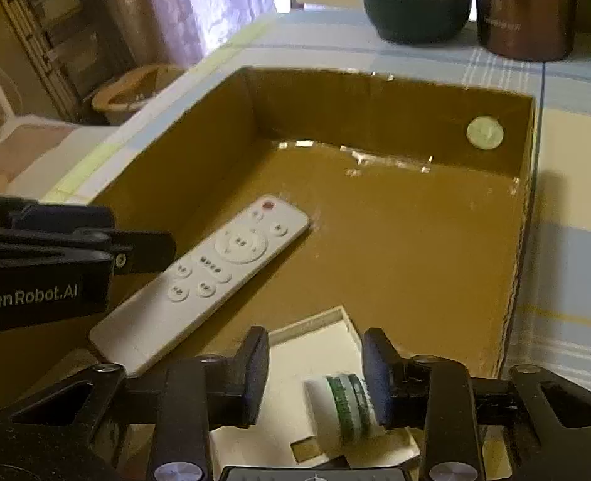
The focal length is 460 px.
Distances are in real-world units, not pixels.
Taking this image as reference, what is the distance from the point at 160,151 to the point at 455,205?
0.607 feet

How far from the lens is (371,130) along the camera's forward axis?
32.0cm

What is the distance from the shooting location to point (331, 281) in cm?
25.6

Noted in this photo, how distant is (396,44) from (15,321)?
469 mm

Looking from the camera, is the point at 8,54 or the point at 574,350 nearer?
the point at 574,350

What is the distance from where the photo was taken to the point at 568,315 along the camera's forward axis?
20.9 cm

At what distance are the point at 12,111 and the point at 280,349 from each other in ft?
6.12

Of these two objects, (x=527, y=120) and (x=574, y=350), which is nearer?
(x=574, y=350)

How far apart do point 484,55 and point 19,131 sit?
130.4cm

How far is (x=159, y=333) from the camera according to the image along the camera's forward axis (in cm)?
22.7

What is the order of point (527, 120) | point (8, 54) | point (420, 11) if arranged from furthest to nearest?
point (8, 54) → point (420, 11) → point (527, 120)

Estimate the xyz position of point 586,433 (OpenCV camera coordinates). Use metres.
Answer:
(0.046, 0.031, 0.060)

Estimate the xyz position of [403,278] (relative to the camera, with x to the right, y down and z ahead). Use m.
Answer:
(0.058, 0.021, 0.248)

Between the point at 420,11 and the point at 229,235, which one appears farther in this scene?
the point at 420,11

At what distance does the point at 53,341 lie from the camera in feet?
0.72

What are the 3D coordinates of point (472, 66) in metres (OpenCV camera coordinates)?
(0.173, -0.170, 0.414)

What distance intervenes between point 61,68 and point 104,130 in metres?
1.01

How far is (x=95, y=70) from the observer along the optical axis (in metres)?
1.94

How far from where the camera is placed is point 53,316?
12.2 cm

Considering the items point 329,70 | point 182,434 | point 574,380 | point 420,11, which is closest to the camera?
point 182,434

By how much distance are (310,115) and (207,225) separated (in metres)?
0.11

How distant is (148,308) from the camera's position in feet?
0.78

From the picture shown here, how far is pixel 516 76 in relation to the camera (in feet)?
1.28
